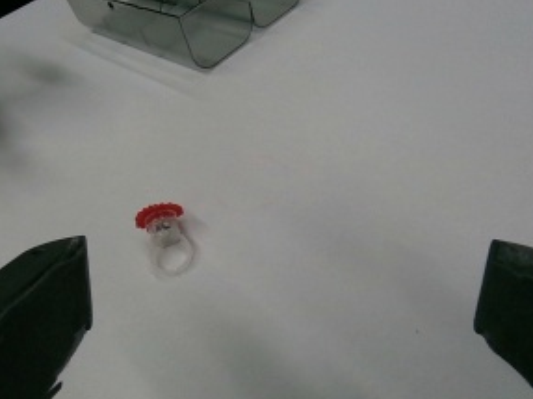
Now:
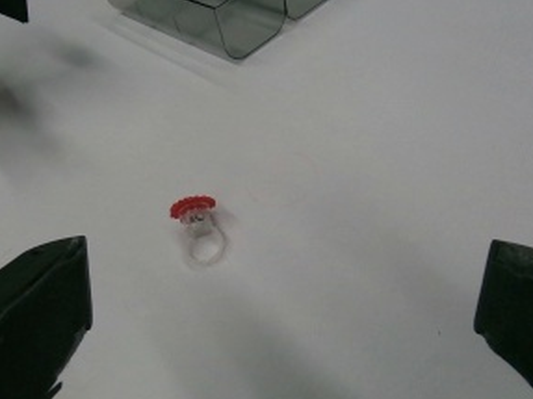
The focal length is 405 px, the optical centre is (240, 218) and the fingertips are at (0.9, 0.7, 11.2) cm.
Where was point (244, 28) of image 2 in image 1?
[211, 38]
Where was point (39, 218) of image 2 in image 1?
[5, 235]
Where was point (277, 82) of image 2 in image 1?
[246, 89]
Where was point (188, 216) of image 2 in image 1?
[154, 224]
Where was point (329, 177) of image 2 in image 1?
[302, 180]
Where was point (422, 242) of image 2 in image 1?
[408, 243]
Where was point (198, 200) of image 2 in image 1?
[164, 207]
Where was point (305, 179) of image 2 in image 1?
[276, 182]
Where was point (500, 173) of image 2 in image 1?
[487, 171]
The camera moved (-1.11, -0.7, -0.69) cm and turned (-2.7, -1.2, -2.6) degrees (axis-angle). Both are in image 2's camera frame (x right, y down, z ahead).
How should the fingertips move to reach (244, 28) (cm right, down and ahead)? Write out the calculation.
Match in image 1: (211, 38)
Lens distortion: small
Without the rotation = (211, 38) rotated by (2.7, 1.2, 2.6) degrees = (228, 14)
Shift in x = 228 - 244 = -16 px
Pixels from centre = 228 - 240 = -12 px
Depth = (focal length × move right - pixels from centre × move ahead) / shift = (405 × (-1.11) - (-12) × (-0.69)) / (-16) = (-449.55 - 8.28) / (-16) = -457.83 / (-16) = 28.6 cm
Right of the camera = (x - centre x) × depth / focal length = (244 - 240) × 28.6 / 405 = 0.3 cm
Down from the camera = (y - centre y) × depth / focal length = (28 - 218) × 28.6 / 405 = -13.4 cm
From the fingertips = (right, down, depth) - fingertips = (0.3, -13.4, 28.6) - (0.9, 0.7, 11.2) = (-0.6, -14.1, 17.4) cm
Between the fingers? no
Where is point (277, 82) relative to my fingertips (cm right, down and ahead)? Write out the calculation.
Match in image 1: (246, 89)
Lens distortion: small
Without the rotation = (246, 89) rotated by (2.7, 1.2, 2.6) degrees = (261, 68)
Shift in x = 261 - 277 = -16 px
Pixels from centre = 261 - 240 = 21 px
Depth = (focal length × move right - pixels from centre × move ahead) / shift = (405 × (-1.11) - 21 × (-0.69)) / (-16) = (-449.55 - (-14.49)) / (-16) = -435.06 / (-16) = 27.2 cm
Right of the camera = (x - centre x) × depth / focal length = (277 - 240) × 27.2 / 405 = 2.5 cm
Down from the camera = (y - centre y) × depth / focal length = (82 - 218) × 27.2 / 405 = -9.1 cm
From the fingertips = (right, down, depth) - fingertips = (2.5, -9.1, 27.2) - (0.9, 0.7, 11.2) = (1.6, -9.8, 16.0) cm
Between the fingers? no
